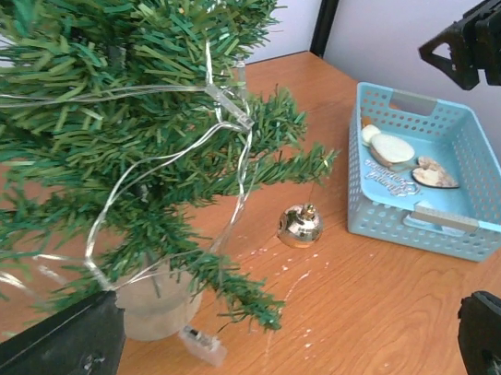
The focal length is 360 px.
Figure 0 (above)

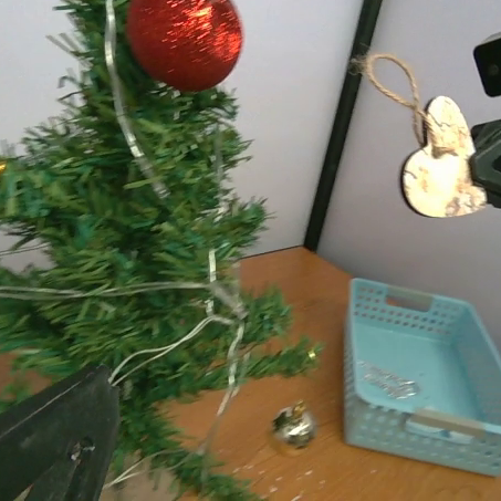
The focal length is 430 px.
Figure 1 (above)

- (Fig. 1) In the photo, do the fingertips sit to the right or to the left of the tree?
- Right.
